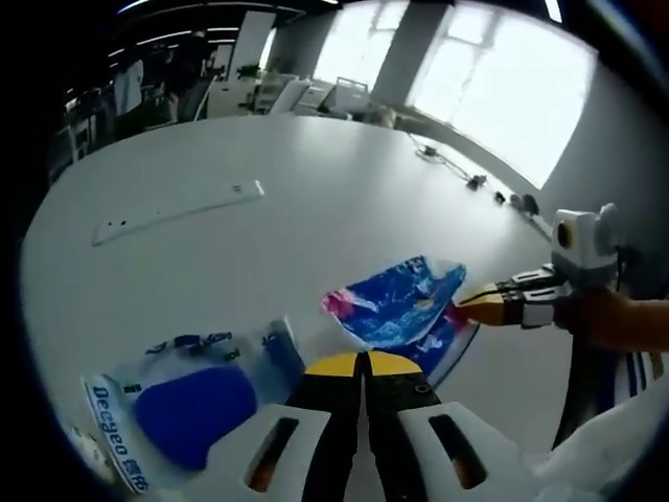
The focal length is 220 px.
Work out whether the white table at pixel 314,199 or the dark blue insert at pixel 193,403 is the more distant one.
It would be the white table.
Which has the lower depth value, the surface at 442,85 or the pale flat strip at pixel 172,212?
The pale flat strip at pixel 172,212.
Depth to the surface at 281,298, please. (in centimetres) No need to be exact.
Maybe 20 cm.
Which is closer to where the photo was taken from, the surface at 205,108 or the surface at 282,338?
The surface at 282,338 is closer to the camera.
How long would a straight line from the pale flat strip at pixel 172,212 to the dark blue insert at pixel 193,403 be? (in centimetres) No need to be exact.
Estimated: 25 cm.
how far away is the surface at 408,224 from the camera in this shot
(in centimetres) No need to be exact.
Around 37 cm.
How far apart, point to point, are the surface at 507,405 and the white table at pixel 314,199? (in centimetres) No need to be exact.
Just about 40 cm.
